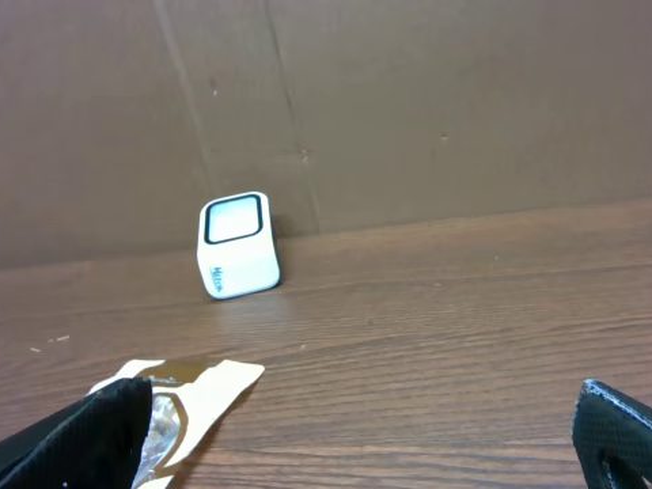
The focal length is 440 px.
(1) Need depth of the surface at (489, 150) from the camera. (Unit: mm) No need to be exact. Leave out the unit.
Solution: 573
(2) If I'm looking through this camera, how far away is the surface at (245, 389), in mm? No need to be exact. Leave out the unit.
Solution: 388
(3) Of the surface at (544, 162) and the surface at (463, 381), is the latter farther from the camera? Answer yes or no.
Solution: no
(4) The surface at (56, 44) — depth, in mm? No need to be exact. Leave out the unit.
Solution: 629
